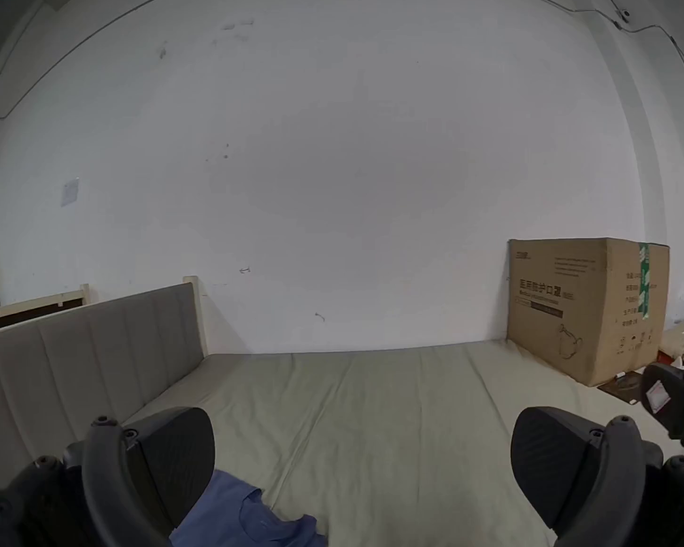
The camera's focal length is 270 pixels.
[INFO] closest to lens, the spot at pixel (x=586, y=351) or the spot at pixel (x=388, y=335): The spot at pixel (x=586, y=351).
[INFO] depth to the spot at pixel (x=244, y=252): 1.170 m.
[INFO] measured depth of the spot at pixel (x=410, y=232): 1.153 m.
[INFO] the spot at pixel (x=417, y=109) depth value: 1.103 m.
